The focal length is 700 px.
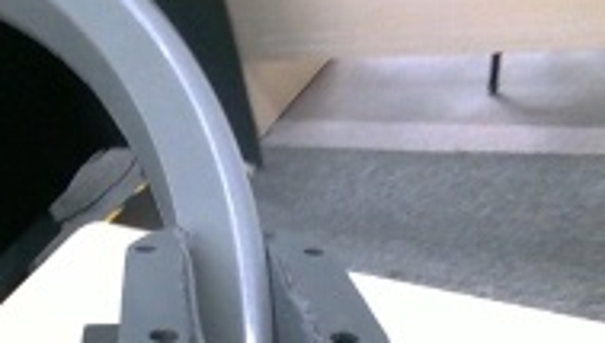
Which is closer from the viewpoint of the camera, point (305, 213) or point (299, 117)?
point (305, 213)

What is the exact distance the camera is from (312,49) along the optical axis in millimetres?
1864

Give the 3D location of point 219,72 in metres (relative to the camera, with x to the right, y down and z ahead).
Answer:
(-0.188, -0.217, 1.553)

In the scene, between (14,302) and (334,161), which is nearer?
(14,302)

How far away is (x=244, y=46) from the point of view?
1.957m

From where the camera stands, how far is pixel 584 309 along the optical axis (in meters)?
1.322

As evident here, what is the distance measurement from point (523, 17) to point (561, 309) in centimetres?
60.7

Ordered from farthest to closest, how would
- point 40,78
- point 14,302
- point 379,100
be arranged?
point 379,100 → point 40,78 → point 14,302

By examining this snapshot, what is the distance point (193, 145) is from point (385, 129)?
74.30 inches

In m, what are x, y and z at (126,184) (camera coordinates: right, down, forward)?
(-0.532, 0.036, 2.059)

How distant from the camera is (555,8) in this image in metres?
1.533

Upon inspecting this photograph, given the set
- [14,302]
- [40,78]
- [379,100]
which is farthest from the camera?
[379,100]

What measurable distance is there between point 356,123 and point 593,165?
0.629 meters

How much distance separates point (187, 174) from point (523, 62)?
2064mm

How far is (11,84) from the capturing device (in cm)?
164.6

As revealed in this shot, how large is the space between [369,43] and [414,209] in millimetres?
420

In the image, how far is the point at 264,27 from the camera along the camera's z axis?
1.883 meters

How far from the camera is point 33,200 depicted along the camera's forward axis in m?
1.757

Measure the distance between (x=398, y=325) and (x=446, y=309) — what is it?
0.034 m

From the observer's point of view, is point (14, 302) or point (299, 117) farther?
point (299, 117)

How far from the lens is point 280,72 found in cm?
217.7

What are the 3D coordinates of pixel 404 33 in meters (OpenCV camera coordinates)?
(0.222, -0.311, 1.717)

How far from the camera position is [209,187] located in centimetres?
10.9
